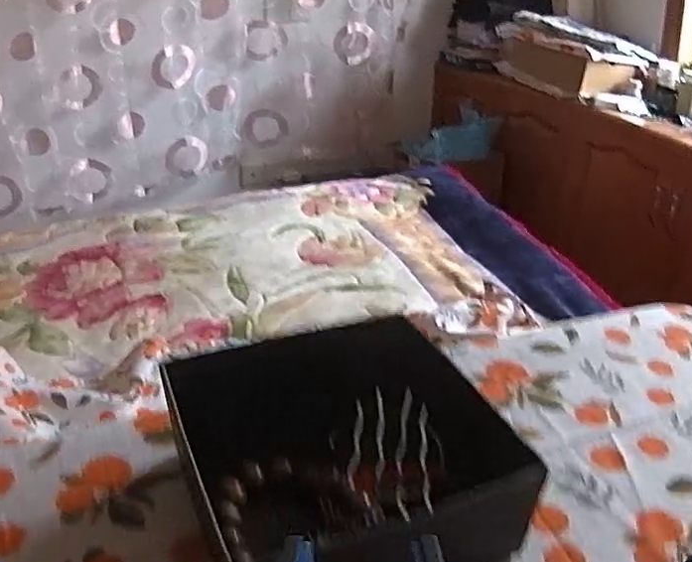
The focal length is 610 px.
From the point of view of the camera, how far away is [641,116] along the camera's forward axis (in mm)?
1582

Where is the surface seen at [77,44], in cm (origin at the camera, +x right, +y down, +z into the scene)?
(-84.1, -79.2, 172.5)

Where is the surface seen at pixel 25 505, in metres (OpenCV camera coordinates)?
(-0.162, 0.105, 0.260)

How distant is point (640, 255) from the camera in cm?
153.0

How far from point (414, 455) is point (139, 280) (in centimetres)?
87.1

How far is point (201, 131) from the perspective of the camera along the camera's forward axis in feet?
6.674

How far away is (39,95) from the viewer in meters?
1.739

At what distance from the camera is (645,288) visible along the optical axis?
1.525m

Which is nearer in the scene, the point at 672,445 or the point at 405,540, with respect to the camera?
the point at 405,540

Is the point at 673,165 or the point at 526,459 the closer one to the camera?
the point at 526,459

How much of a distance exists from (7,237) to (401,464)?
4.108 ft

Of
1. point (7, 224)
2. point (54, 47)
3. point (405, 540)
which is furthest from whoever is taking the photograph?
point (7, 224)

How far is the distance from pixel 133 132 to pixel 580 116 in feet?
4.597

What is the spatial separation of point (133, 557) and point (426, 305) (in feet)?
2.582

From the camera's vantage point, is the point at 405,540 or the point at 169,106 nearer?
the point at 405,540

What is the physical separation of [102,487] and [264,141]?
196.3 centimetres

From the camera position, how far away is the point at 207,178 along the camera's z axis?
2115mm

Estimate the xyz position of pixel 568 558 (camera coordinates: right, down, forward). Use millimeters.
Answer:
(102, 123, 243)

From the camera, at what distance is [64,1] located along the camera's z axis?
164.3 cm

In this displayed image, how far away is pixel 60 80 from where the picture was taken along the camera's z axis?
1.747m

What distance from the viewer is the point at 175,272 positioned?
3.539 ft

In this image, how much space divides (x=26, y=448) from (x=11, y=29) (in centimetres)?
181.5

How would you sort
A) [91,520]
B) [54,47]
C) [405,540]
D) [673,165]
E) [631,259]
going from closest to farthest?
[405,540]
[91,520]
[673,165]
[631,259]
[54,47]
